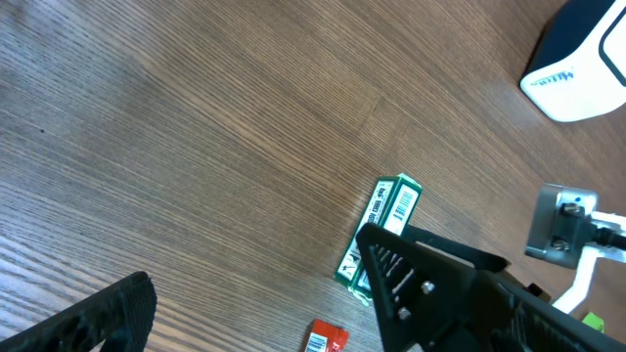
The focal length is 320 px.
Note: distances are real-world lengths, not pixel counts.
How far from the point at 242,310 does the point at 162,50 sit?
0.192m

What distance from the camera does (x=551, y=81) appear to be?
0.317 metres

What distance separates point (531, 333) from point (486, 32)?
1.112 feet

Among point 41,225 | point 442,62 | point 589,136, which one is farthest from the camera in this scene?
point 589,136

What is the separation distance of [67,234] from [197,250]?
0.077m

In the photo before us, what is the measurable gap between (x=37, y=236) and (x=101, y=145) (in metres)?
0.065

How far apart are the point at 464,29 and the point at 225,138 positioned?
0.257 metres

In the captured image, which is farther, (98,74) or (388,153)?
(388,153)

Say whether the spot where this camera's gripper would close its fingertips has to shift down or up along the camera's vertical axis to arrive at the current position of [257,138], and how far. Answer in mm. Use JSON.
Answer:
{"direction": "up", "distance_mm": 62}

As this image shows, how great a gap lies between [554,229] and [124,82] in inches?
10.31

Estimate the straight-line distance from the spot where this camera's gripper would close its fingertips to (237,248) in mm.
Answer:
149

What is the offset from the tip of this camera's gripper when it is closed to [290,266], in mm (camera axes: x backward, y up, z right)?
(-153, -36, -18)

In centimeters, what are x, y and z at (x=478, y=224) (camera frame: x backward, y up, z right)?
(-32.5, -4.9, 17.0)

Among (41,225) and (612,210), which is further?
(612,210)

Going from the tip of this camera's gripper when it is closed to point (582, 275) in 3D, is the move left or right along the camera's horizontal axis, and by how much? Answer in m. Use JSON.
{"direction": "right", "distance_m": 0.128}

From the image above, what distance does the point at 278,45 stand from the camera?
241mm

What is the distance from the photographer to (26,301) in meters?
0.187

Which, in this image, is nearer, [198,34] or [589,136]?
[198,34]

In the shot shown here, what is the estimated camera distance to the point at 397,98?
28.4 cm

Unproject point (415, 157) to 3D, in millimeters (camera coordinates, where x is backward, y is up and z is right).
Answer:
(-292, 18, 93)

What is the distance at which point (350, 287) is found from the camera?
235 millimetres

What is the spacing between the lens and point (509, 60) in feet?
1.106

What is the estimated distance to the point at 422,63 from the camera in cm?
29.3

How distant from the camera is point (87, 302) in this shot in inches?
2.85

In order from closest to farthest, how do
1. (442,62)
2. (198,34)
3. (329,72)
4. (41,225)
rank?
(41,225)
(198,34)
(329,72)
(442,62)

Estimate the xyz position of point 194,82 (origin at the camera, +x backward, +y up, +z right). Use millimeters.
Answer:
(-219, 65, -83)

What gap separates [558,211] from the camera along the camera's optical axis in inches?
6.20
